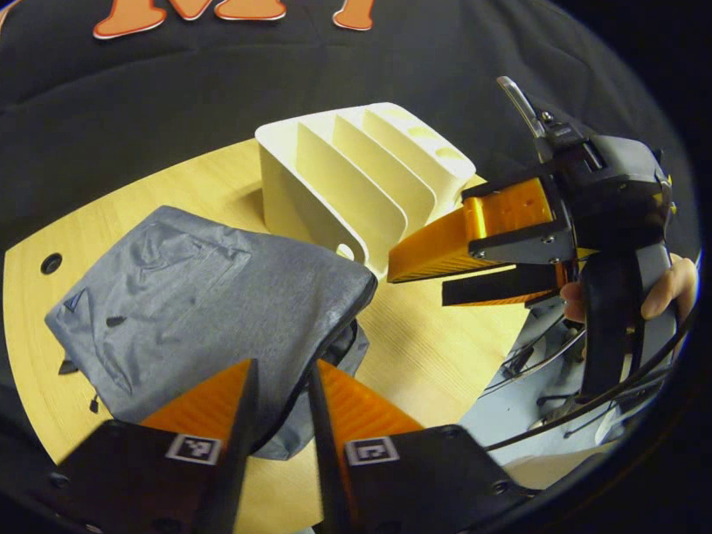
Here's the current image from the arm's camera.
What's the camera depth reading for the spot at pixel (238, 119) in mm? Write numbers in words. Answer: five hundred thirty-two millimetres
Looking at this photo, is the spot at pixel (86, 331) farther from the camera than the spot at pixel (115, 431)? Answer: yes
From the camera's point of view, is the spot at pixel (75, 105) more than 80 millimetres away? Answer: yes
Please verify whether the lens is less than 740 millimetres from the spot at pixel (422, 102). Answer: no
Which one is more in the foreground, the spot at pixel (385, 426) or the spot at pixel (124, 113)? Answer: the spot at pixel (385, 426)
